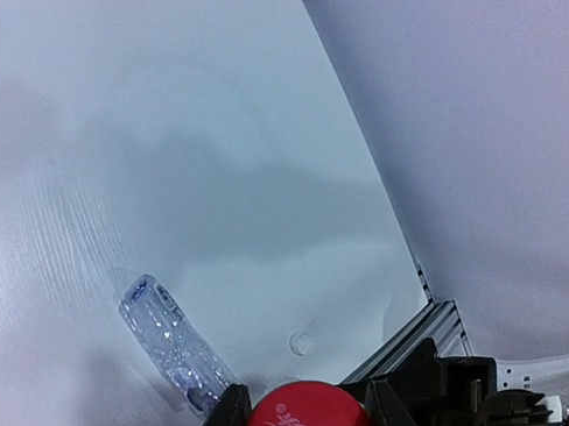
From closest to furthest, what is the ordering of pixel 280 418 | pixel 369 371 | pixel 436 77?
pixel 280 418, pixel 369 371, pixel 436 77

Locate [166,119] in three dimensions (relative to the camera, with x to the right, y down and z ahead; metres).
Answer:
(-0.144, -0.113, 0.462)

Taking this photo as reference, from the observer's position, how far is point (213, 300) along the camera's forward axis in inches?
17.49

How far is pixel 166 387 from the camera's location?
38.3cm

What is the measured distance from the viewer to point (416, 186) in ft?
2.332

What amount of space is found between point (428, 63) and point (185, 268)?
0.519 metres

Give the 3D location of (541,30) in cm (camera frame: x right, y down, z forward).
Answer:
(39.2, -27.2, 47.6)

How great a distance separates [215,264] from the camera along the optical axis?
457mm

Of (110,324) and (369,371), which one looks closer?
(110,324)

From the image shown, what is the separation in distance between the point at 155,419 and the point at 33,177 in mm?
278

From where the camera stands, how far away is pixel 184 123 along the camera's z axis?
47.8 centimetres

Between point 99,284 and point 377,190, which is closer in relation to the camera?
point 99,284

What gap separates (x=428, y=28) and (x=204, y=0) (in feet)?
1.245

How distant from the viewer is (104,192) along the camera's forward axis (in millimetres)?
397

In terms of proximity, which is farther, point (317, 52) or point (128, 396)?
point (317, 52)

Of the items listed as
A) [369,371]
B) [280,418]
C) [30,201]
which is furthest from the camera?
[369,371]

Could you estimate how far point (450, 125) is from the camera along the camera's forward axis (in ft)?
2.072

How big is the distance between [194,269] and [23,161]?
0.221m

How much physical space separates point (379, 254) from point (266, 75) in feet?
1.102

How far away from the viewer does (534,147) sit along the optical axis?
0.535m

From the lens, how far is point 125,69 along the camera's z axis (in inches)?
17.42

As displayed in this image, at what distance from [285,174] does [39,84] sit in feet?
1.124

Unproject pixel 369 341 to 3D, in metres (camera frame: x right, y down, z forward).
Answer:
(0.126, 0.195, 0.574)
